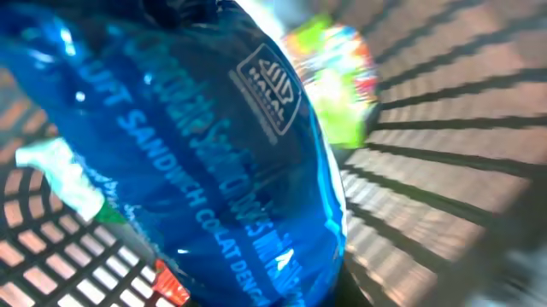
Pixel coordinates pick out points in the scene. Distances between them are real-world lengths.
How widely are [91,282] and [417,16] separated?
37.9 centimetres

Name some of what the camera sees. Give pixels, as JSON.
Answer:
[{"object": "blue packet", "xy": [214, 170]}]

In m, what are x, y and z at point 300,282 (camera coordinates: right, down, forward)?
(0.006, 0.030, 0.064)

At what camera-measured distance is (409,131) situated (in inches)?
11.11

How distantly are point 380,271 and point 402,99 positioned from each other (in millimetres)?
209

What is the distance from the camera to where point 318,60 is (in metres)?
0.26

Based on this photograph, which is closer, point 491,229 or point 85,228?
point 491,229

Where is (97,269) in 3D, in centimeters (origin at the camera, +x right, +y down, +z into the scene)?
(-17.6, 11.6, 27.5)

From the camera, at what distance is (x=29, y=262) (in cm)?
23.1

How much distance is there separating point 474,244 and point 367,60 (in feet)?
0.59

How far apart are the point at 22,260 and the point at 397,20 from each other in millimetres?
386

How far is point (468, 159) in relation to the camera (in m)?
0.19

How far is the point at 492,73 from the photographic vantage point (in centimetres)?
21.1

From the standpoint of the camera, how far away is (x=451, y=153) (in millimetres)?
212

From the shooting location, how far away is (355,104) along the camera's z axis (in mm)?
276

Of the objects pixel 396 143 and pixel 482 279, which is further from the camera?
pixel 396 143

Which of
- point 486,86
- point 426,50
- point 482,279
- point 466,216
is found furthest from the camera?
point 426,50

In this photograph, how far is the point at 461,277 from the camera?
0.14 metres
